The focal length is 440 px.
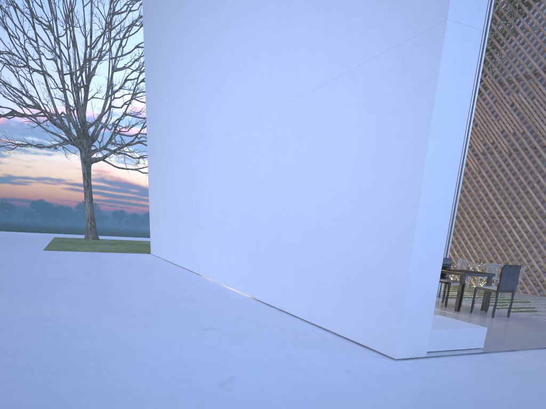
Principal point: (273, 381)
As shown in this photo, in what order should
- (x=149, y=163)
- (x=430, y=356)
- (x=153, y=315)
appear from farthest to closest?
(x=149, y=163), (x=153, y=315), (x=430, y=356)

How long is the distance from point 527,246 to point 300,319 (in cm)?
398

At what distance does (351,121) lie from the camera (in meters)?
2.33

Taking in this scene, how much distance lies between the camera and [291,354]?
217cm

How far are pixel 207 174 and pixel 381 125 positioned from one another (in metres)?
3.12

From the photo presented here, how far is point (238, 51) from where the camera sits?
12.1 ft

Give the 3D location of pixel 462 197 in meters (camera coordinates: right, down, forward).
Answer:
(2.61, -2.53, 6.05)

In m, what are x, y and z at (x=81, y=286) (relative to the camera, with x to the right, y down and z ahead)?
(-1.74, -0.86, 3.98)

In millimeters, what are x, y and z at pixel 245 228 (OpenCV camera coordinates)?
(-247, -1348, 3874)

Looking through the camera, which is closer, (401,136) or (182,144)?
(401,136)

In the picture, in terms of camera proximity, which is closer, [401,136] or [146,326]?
[401,136]

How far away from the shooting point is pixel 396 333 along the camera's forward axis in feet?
7.00

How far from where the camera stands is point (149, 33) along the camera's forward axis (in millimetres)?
7077

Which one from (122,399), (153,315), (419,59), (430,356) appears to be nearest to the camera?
(122,399)

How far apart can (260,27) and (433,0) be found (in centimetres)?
200

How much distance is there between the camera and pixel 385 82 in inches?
80.9

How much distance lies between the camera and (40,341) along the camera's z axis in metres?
2.14

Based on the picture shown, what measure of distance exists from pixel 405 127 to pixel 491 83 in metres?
4.90

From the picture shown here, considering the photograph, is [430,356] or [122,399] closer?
[122,399]

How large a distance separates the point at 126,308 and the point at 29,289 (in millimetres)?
1130

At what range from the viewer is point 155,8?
645cm

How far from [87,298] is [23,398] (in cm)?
213

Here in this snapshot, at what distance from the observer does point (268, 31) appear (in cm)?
314
